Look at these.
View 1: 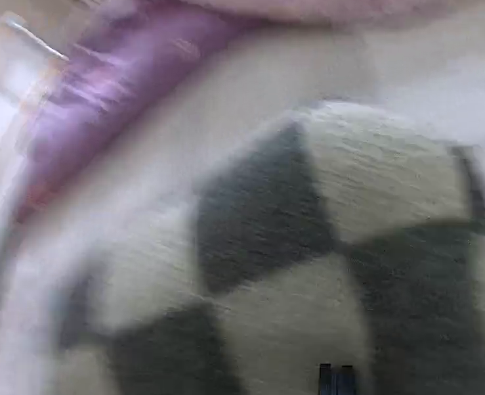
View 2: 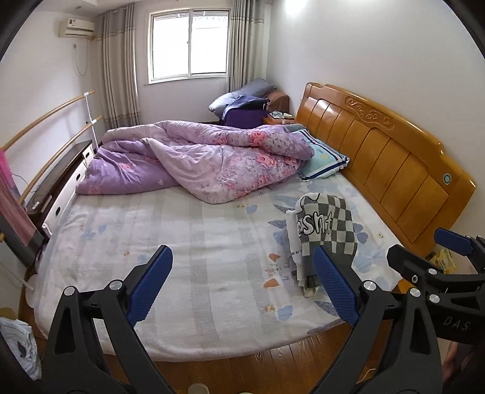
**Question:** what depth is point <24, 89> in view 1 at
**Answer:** The depth is 2392 mm.

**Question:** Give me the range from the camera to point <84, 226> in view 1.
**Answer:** Roughly 724 mm.

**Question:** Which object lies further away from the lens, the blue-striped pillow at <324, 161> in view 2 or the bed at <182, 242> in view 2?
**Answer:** The blue-striped pillow is farther.

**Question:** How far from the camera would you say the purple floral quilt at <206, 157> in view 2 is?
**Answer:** The purple floral quilt at <206, 157> in view 2 sits about 1072 mm away.

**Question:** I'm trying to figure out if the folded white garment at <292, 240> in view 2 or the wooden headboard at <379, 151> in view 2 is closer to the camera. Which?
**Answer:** the folded white garment

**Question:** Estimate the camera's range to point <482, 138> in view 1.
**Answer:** 264 mm from the camera.

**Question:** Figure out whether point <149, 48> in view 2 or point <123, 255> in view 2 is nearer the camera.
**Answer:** Point <123, 255> in view 2 sits closer.

